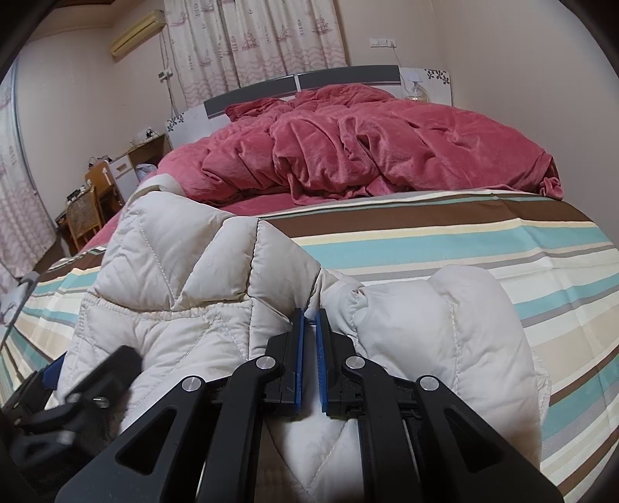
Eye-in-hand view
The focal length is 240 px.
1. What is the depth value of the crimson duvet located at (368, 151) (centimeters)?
42.8 cm.
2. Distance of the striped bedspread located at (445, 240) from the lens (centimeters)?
22.9 cm.
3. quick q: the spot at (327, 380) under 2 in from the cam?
No.
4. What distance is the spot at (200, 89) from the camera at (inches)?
70.8 in.
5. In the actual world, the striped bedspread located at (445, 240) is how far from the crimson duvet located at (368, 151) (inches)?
11.0 in.
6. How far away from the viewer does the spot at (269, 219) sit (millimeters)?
328 mm.
